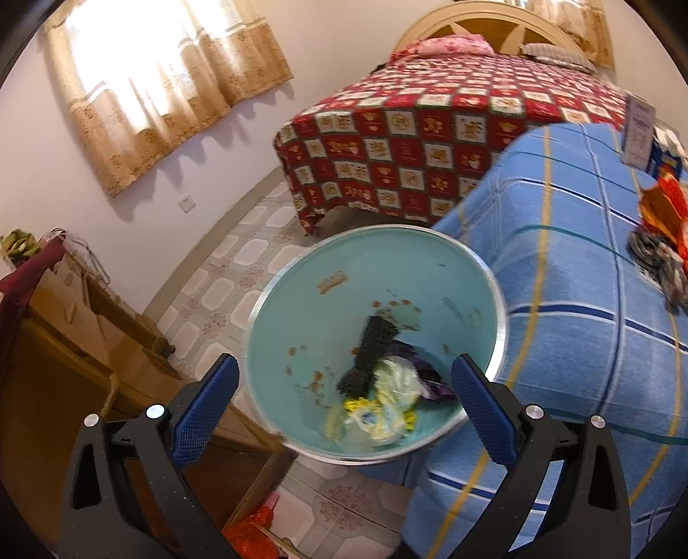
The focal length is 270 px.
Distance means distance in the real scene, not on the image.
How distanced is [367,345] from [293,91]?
2.214 meters

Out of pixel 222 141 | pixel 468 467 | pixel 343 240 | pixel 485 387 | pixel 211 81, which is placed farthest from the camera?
pixel 222 141

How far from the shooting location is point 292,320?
0.294 m

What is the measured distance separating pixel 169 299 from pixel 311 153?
121.7 cm

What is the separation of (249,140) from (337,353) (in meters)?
1.775

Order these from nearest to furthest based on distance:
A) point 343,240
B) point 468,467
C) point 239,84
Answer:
point 468,467, point 343,240, point 239,84

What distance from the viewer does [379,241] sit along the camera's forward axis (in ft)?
0.927

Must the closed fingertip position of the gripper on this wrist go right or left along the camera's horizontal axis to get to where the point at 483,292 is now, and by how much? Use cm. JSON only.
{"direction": "right", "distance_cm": 11.6}

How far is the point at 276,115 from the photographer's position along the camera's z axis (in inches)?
67.26

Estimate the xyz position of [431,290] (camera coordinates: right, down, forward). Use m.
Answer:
(0.101, 0.009, 0.299)

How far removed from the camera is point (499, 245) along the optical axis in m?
0.253

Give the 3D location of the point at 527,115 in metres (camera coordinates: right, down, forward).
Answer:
(0.443, -0.405, 0.429)

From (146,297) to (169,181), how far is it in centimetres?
69.5

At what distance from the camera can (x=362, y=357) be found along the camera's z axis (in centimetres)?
37.3

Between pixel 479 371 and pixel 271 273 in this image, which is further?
pixel 271 273

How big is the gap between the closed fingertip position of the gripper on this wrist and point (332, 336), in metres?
0.223

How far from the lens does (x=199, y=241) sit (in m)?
1.498

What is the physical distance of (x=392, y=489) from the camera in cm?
54.8

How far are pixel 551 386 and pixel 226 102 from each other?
72.99 inches

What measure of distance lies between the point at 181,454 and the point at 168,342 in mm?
1352

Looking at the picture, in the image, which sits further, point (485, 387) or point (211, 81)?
point (211, 81)

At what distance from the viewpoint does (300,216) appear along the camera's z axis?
3.866ft

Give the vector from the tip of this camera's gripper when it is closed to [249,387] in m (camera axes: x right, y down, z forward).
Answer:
(-0.078, 0.051, 0.066)

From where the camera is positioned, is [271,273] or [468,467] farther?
[271,273]

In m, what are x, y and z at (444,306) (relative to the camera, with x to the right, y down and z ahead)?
(0.116, 0.027, 0.293)

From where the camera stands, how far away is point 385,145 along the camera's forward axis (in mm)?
736

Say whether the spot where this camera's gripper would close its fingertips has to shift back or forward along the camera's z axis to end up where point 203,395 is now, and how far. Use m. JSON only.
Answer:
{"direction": "back", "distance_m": 0.055}
